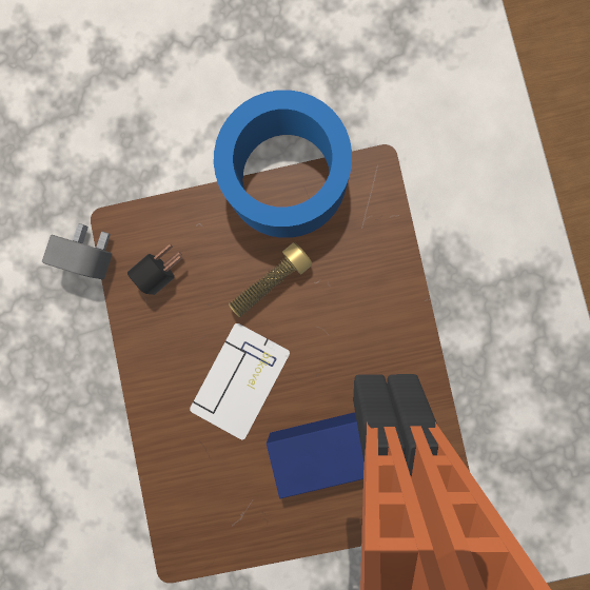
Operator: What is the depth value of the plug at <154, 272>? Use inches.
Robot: The plug at <154, 272> lies at roughly 13.7 inches from the camera.
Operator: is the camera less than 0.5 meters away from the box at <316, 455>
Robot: yep
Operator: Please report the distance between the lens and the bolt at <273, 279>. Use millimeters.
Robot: From the viewpoint of this photo, the bolt at <273, 279> is 356 millimeters away.
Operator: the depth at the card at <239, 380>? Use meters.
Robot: In camera coordinates, the card at <239, 380> has a depth of 0.370 meters.
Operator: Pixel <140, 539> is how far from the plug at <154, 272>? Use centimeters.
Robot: The vector from the plug at <154, 272> to pixel <140, 539> has a length of 22.9 centimeters.
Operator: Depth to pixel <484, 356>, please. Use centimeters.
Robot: From the lens, pixel <484, 356> is about 36.4 centimeters away.
